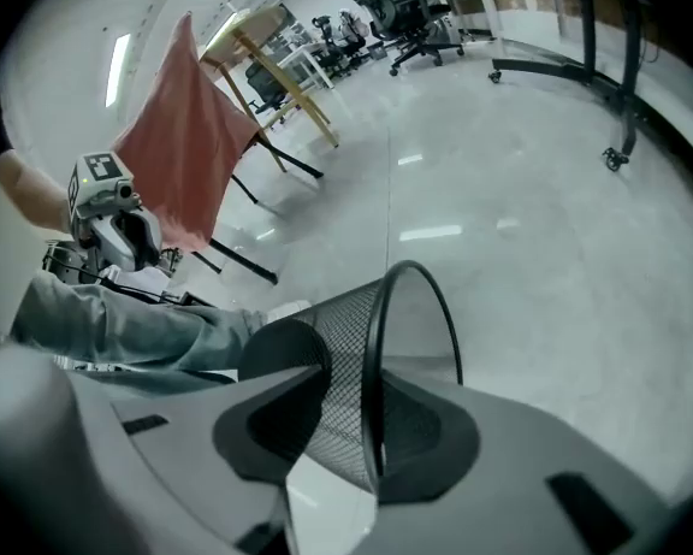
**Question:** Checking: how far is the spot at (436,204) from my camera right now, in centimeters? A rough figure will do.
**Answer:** 39 cm from the camera.

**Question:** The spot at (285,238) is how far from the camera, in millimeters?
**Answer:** Roughly 687 mm.

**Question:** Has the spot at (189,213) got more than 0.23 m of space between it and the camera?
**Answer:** yes

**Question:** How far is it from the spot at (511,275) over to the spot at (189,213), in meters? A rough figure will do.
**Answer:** Straight line: 0.79 m.

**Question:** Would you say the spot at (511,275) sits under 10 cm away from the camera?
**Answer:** no

